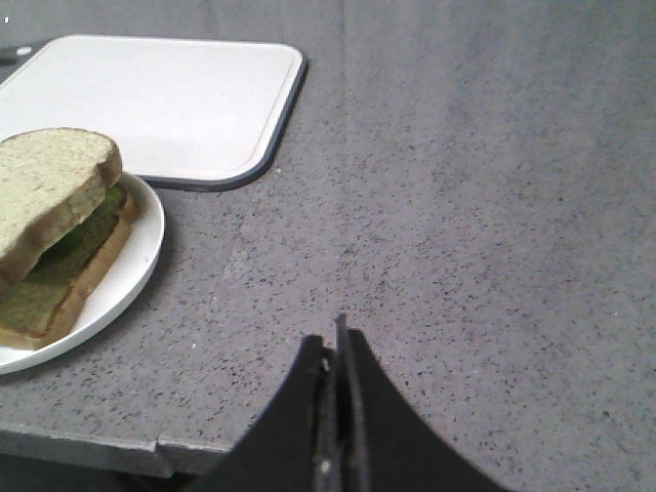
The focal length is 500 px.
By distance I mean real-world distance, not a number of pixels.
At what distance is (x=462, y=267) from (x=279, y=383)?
14.4 cm

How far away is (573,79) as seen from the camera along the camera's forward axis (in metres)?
0.503

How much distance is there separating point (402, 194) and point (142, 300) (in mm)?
204

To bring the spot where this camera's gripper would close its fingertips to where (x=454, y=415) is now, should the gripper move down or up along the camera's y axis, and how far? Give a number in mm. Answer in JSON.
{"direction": "down", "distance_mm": 63}

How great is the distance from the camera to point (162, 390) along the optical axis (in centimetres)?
28.3

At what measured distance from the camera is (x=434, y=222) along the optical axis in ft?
1.211

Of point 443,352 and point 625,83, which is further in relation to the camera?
point 625,83

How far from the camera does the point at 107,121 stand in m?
0.470

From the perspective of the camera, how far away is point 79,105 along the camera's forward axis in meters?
0.493

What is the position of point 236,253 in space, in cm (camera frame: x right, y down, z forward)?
(-6.2, 1.4, 35.5)

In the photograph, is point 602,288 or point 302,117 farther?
point 302,117

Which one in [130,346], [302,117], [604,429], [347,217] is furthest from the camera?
[302,117]

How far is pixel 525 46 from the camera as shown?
555 mm

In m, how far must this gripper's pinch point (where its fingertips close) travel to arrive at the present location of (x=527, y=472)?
0.179

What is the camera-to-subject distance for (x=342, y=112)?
0.478 meters

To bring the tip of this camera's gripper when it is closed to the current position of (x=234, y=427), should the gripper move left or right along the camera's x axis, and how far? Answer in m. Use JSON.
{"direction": "left", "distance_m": 0.050}

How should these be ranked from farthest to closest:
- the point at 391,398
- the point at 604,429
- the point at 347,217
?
1. the point at 347,217
2. the point at 604,429
3. the point at 391,398

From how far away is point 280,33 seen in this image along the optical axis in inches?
23.75

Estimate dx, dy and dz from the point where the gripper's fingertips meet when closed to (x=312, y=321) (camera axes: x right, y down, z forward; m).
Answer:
(-0.011, 0.022, 0.195)

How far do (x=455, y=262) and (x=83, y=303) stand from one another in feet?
0.794

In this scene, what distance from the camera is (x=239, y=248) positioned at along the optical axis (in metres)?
0.358

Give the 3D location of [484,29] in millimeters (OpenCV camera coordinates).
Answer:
(185, -237, 589)

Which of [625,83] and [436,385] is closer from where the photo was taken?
[436,385]

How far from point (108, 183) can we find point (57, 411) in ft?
0.457

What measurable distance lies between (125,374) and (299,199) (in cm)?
17.6

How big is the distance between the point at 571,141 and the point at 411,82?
0.163 m

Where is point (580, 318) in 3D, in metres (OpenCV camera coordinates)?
(0.154, 0.051, 0.306)
